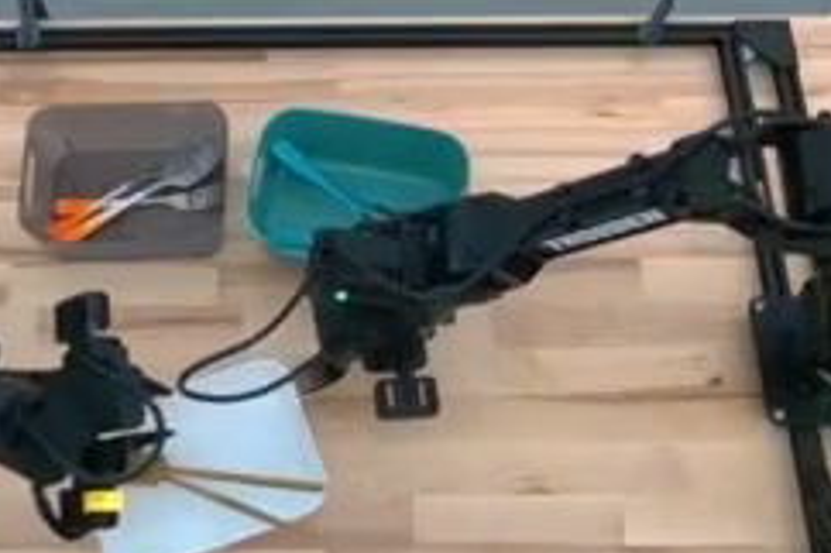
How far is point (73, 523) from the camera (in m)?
0.809
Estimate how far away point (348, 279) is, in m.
0.857
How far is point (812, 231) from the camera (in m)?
0.694
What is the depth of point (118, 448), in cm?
83.7
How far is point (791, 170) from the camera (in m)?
0.719
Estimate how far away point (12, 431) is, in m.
0.697
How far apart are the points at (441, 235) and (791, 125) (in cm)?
25.8
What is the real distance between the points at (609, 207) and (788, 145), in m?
0.122
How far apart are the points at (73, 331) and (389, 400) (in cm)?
27.6
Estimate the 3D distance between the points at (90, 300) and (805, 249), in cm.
51.7
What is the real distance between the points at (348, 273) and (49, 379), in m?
0.239
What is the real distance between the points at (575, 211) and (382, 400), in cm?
27.3
